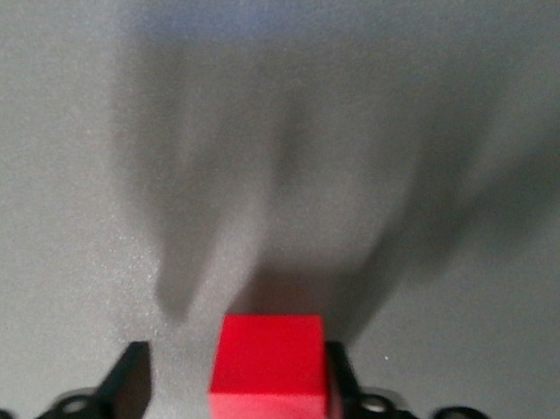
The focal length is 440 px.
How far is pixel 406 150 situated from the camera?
0.13 metres

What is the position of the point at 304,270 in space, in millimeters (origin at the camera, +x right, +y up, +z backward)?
(8, -20, -147)

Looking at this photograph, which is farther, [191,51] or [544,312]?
[544,312]

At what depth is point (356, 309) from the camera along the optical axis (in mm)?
154

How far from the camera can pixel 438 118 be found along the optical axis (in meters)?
0.12

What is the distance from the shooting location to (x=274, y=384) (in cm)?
12.8

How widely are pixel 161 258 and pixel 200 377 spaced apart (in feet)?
0.19

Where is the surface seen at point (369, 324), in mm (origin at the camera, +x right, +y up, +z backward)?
(31, -41, -157)

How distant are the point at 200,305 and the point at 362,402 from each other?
6.6 centimetres

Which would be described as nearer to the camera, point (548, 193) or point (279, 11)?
point (279, 11)

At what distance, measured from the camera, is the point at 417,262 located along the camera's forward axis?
144 millimetres

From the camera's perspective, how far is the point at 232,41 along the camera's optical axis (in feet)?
0.38

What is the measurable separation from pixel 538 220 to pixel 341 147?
0.06 metres

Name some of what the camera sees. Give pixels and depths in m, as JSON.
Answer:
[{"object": "red cube", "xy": [270, 385], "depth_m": 0.128}]

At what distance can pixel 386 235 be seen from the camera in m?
0.14

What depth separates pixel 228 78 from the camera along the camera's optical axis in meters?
0.12

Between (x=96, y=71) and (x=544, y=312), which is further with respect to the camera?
(x=544, y=312)

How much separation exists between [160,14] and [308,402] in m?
0.11
